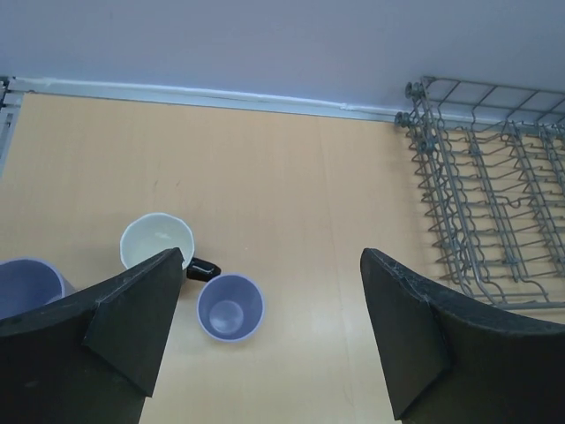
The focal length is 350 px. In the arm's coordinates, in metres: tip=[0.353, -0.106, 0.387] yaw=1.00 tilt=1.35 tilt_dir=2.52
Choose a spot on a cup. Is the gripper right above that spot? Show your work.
Cup: at (230, 306)
Spot straight below the gripper: (226, 345)
Gap right in the image ≈ 0.002 m
Gap up in the image ≈ 0.051 m
Image right, in the arm's axes = (cos(yaw), sin(yaw)) = (cos(1.00), sin(1.00)) = (0.540, 0.841)
Image up, in the arm's axes = (-sin(yaw), cos(yaw)) = (-0.841, 0.540)
Move = gap right * image right + gap up * image up = 0.002 * (0.540, 0.841) + 0.051 * (-0.841, 0.540) = (-0.042, 0.029) m
New position = tip + move = (0.353, -0.106) + (-0.042, 0.029) = (0.311, -0.077) m
Distance to move = sqrt((-0.042)^2 + 0.029^2) = 0.051 m
Lined up (within 0.02 m)? 0.051 >= 0.02, so no
